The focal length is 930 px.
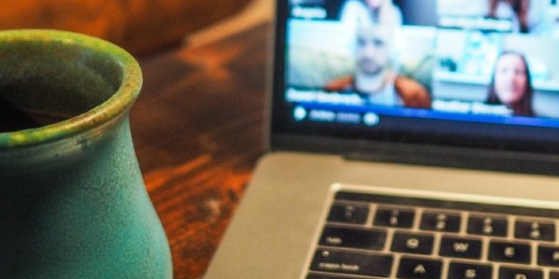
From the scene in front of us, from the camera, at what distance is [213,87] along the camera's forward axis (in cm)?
74

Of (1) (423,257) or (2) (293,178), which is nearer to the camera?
(1) (423,257)

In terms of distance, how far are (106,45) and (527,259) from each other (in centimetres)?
24

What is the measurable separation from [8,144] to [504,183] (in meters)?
0.32

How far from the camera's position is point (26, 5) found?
3.15 ft

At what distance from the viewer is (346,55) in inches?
22.1

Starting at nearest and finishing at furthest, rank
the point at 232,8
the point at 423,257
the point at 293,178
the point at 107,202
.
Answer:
the point at 107,202, the point at 423,257, the point at 293,178, the point at 232,8

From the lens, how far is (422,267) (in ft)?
1.54

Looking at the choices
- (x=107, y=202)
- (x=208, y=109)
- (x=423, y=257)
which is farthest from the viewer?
(x=208, y=109)

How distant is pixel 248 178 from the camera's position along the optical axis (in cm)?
60

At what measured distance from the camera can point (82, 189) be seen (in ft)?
1.14

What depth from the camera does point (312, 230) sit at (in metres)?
0.51

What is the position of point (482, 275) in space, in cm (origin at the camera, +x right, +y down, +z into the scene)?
(10, 7, 46)

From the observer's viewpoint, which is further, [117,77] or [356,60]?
[356,60]

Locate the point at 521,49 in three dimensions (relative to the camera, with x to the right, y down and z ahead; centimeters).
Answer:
(14, -5, 54)

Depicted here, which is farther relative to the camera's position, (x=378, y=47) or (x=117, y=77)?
(x=378, y=47)

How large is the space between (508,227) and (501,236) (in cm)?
1

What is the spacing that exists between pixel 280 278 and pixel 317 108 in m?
0.13

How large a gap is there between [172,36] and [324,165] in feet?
1.87

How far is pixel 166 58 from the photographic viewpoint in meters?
0.79

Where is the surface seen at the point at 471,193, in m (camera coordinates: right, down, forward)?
(0.11, 0.03, 0.54)

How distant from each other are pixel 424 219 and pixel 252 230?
3.8 inches

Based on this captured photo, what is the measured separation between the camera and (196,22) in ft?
3.68
